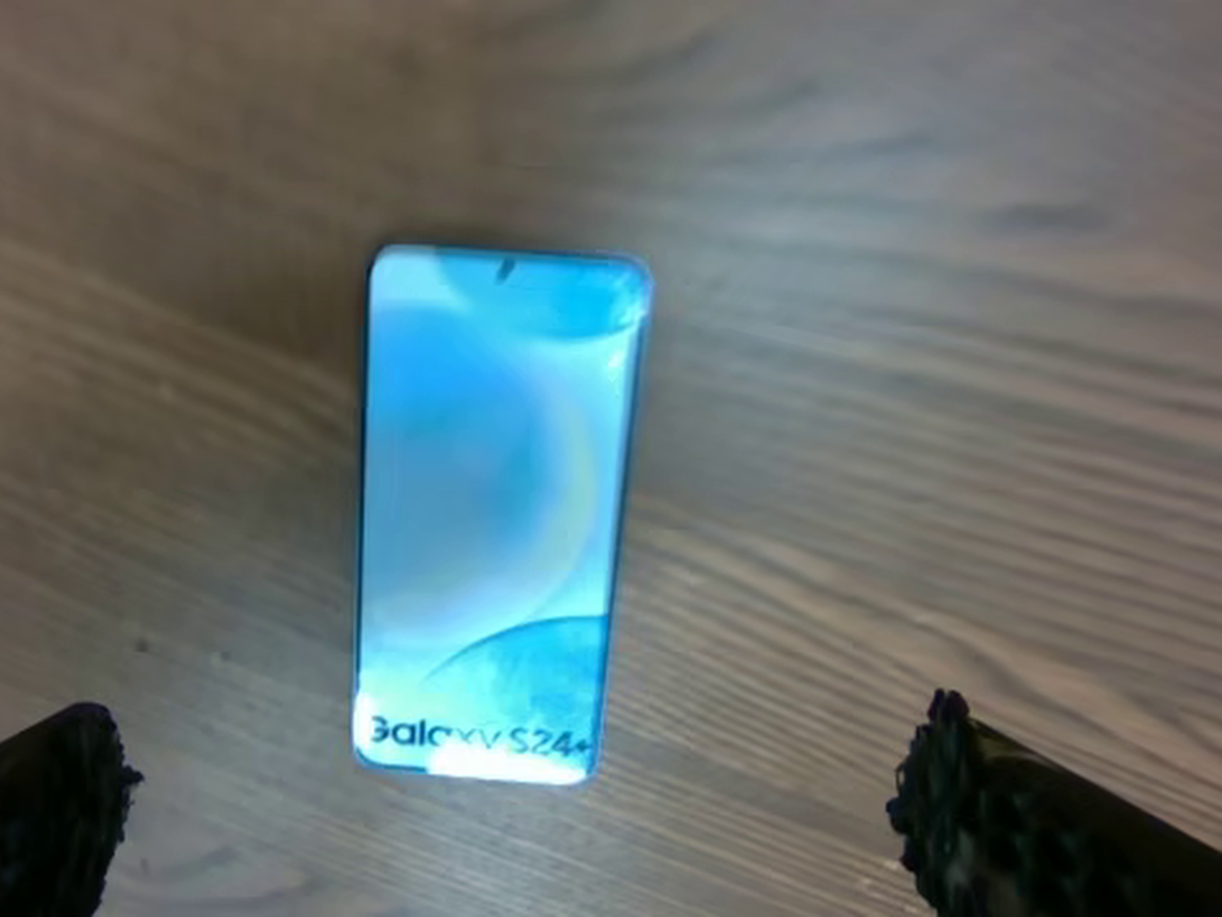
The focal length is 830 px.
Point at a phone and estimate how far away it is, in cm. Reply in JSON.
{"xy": [507, 329], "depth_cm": 22.3}
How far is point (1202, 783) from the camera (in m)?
0.26
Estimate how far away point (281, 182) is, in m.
0.23
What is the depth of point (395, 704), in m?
0.25
